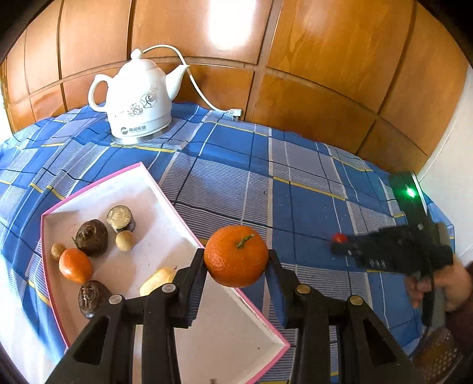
Question: Cutting the photo along a vertical line between the white electric kettle and the tangerine near (236, 255), which half, left or right, would the white electric kettle end up in?
1. right 2. left
Answer: 2

Question: After exchanging the two side halves of this picture, would the left half contain the white electric kettle?
1. no 2. yes
Answer: 1

Question: To slide the pink-edged white tray near (165, 229) toward the centre of the photo, which side of it should you push on, left or right?
1. left 2. right
Answer: 1

Question: Which direction should the white electric kettle be pushed, toward the camera or away from the camera, so it ends up the same distance from the lens as the tangerine near (236, 255)?
1. away from the camera 2. toward the camera
Answer: 2

